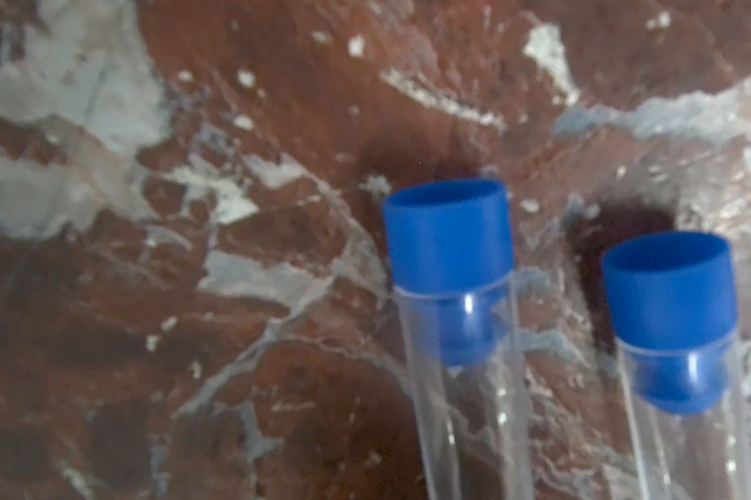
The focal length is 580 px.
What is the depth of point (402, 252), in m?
0.071
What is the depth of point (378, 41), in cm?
7.4
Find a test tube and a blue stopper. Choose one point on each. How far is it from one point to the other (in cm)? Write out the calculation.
Test tube: at (461, 466), depth ≈ 9.0 cm
Blue stopper: at (668, 275), depth ≈ 6.9 cm
Gap in the image plane ≈ 3.7 cm
Depth gap = 9.0 − 6.9 = 2.1 cm
Total distance = √(gap in the image plane² + depth gap²) = √(3.7² + 2.1²) = 4.3 cm
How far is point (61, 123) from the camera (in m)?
0.076
